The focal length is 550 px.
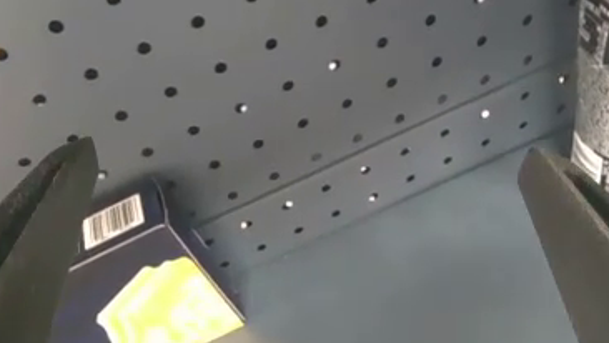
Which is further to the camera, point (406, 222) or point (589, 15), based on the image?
point (406, 222)

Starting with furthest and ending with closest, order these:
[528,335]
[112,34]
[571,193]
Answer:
1. [528,335]
2. [112,34]
3. [571,193]

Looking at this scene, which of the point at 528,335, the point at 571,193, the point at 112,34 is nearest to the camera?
the point at 571,193

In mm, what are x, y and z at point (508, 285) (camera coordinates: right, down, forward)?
(100, 56, 274)

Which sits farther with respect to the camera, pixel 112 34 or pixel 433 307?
pixel 433 307

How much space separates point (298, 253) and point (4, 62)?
7.09 inches

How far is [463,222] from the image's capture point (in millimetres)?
301

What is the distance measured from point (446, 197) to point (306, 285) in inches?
3.65

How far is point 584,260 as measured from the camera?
9.7 centimetres

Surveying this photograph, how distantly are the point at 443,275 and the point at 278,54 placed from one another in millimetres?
144

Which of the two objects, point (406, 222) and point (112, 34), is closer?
point (112, 34)

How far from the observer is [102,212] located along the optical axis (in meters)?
0.235

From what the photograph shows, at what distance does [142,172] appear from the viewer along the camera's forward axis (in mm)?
230

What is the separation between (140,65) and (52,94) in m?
0.033

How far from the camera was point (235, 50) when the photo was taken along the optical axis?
0.208 m

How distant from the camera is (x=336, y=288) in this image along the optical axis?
290 mm

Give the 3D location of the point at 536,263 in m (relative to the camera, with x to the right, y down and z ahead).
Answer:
(0.115, 0.046, 0.278)

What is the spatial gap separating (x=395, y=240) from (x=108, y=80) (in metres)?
0.175

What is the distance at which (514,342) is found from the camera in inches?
10.02

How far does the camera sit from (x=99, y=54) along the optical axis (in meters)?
0.189

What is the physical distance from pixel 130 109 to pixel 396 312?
0.162 meters

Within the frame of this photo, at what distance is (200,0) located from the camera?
191mm

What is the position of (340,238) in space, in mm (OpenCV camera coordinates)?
(20, 38, 307)
